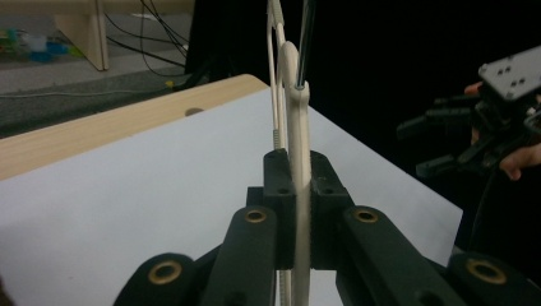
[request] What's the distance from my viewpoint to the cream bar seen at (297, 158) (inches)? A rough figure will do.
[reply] 3
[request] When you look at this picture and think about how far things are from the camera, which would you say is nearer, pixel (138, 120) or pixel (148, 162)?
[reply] pixel (148, 162)
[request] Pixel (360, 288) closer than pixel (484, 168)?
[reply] Yes
